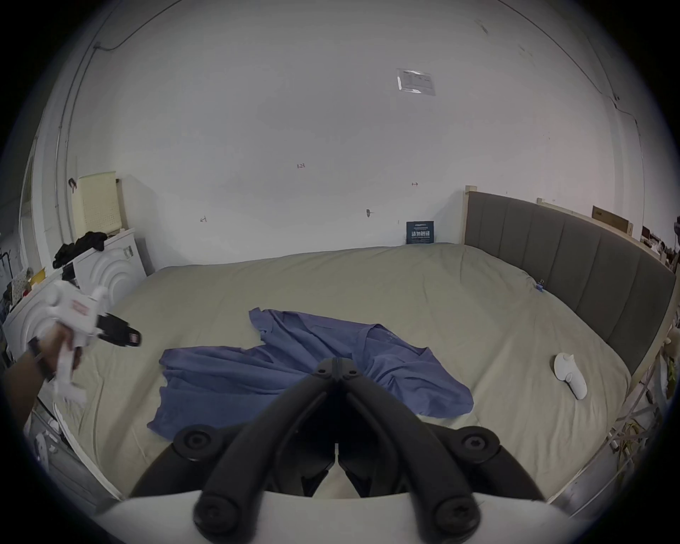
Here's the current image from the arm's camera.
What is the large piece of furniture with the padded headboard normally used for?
It is normally used for sleeping or resting on.
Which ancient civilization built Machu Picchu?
The Inca
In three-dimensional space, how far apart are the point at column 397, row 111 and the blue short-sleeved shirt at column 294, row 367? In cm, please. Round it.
122 cm.
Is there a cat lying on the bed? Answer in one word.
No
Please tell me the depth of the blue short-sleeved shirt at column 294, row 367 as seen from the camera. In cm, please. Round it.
36 cm.
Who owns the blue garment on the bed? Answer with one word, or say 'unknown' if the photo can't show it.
Unknown
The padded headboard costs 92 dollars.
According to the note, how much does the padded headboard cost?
The padded headboard costs 92 dollars.
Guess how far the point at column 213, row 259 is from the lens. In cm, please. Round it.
112 cm.
